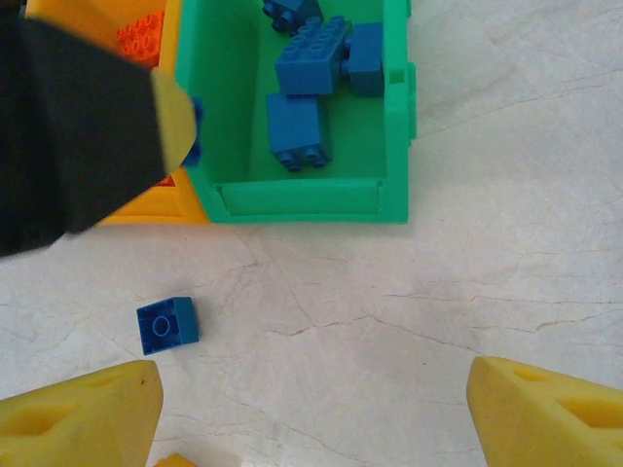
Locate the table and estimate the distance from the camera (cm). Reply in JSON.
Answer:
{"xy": [487, 293], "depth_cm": 21.4}

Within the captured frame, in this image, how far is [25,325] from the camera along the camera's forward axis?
0.318 meters

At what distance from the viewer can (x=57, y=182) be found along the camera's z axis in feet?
0.349

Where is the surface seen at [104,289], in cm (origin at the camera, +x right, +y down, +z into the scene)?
(-15.8, 4.3, 29.7)

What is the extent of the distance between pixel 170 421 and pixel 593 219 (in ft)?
0.953

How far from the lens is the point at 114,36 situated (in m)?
0.303

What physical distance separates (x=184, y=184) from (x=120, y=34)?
0.172 metres

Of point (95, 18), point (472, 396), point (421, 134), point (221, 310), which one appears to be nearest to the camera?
point (472, 396)

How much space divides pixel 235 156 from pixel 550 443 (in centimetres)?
22.0

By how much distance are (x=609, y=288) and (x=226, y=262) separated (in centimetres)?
22.6

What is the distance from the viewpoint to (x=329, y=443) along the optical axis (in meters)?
0.229

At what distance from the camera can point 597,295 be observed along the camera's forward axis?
0.650 ft

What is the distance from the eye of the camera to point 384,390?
0.224m

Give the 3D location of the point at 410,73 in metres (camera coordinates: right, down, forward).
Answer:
(0.046, -0.072, 0.170)

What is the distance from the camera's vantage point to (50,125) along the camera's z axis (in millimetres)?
101

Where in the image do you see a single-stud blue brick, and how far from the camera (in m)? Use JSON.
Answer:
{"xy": [167, 324], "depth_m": 0.254}

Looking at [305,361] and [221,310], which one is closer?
[305,361]

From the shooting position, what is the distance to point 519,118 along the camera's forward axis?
222 millimetres
